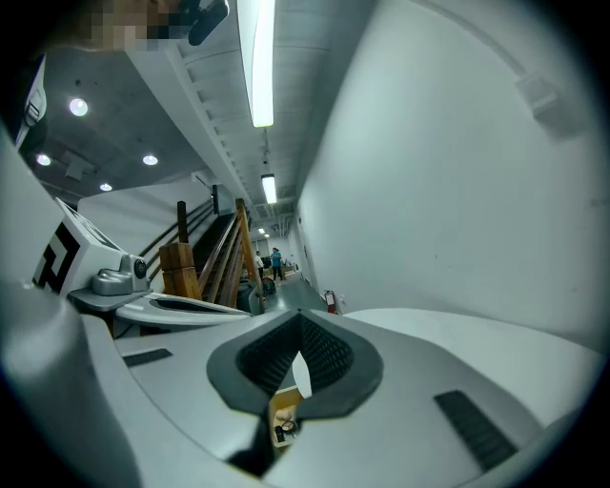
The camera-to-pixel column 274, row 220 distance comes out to 452 centimetres.
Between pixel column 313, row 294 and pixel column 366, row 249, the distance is 252 centimetres.
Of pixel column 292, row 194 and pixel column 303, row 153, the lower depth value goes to pixel column 303, row 153.
